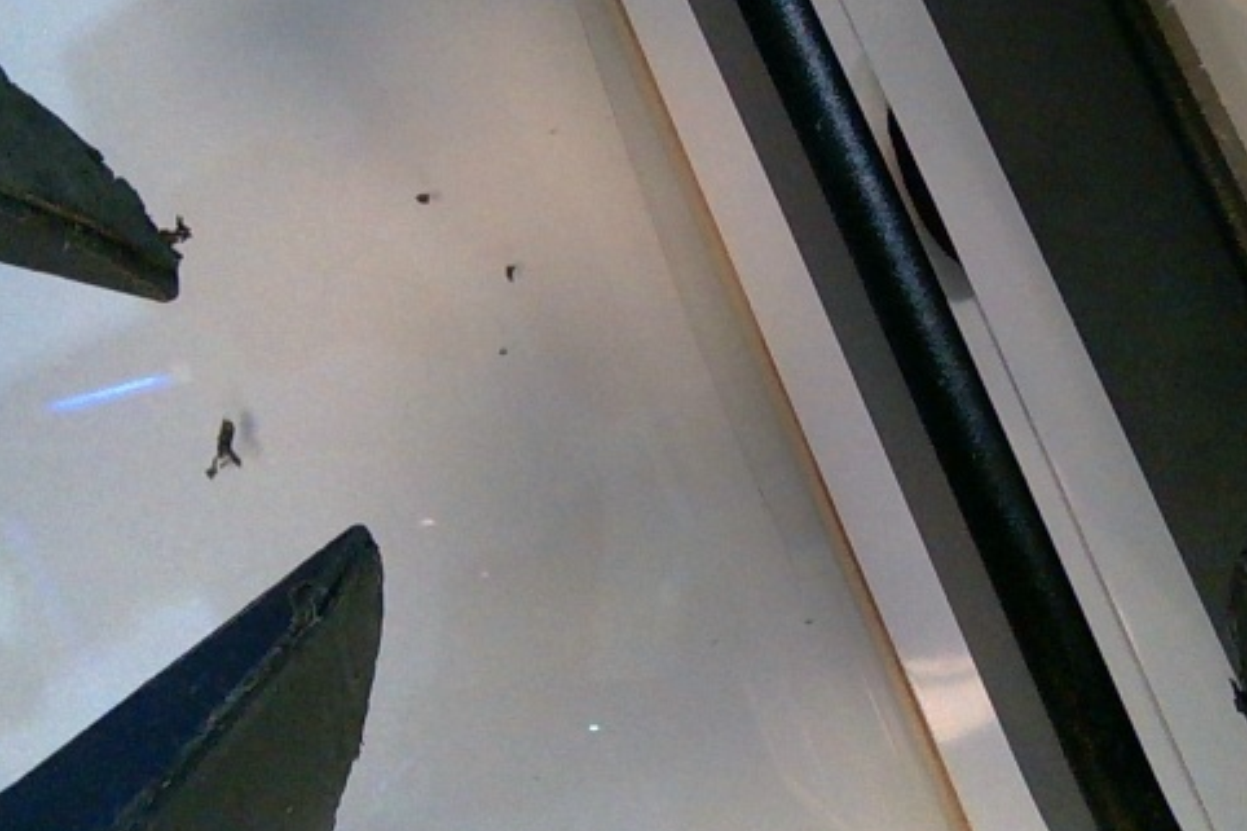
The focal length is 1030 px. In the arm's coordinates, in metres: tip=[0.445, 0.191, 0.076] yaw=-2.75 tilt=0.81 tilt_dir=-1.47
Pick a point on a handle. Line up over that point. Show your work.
Handle: at (888, 314)
Where the gripper would land: (555, 582)
Gap right in the picture: about 0.002 m
Gap up in the picture: about 0.022 m
Picture right, in the arm's axes = (cos(yaw), sin(yaw)) = (cos(-2.75), sin(-2.75)) = (-0.924, -0.382)
Picture up, in the arm's axes = (-sin(yaw), cos(yaw)) = (0.382, -0.924)
Move = gap right * picture right + gap up * picture up = 0.002 * (-0.924, -0.382) + 0.022 * (0.382, -0.924) = (0.007, -0.021) m
New position = tip + move = (0.445, 0.191) + (0.007, -0.021) = (0.452, 0.170) m
Length of the move = sqrt(0.007^2 + (-0.021)^2) = 0.022 m
Lined up before moving (within 0.02 m)? 0.022 >= 0.02, so no
